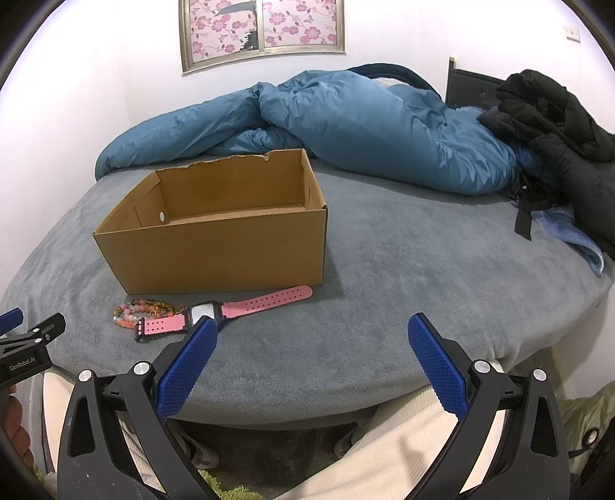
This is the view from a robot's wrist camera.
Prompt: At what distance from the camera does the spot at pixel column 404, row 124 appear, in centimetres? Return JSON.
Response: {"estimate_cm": 41.4}

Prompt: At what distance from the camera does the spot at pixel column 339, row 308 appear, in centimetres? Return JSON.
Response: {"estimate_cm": 26.7}

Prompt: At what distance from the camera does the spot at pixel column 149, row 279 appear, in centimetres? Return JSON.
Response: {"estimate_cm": 25.8}

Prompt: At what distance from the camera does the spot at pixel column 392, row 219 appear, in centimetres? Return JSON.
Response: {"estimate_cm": 42.1}

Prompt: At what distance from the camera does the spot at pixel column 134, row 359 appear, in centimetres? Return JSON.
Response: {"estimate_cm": 19.6}

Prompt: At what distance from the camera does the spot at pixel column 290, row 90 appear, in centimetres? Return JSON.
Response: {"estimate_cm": 56.7}

